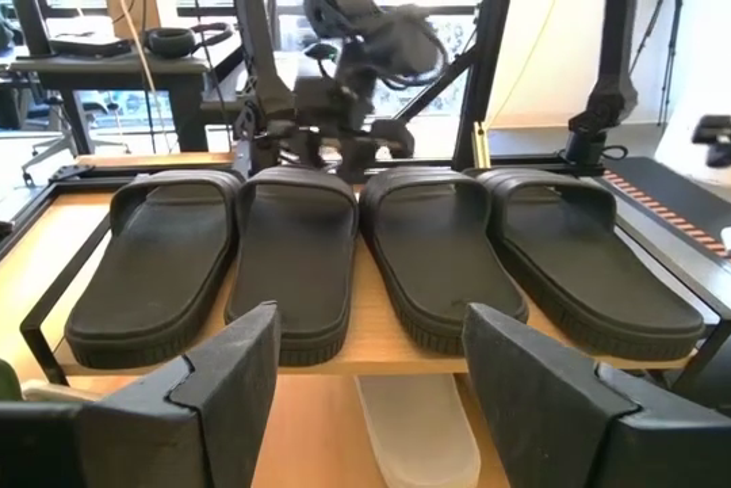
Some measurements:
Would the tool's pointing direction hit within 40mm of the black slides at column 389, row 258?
no

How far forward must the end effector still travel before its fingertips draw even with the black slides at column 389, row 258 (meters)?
I'd say 0.192m.

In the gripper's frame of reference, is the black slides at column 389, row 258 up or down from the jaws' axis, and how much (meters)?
Shift 0.057m down.

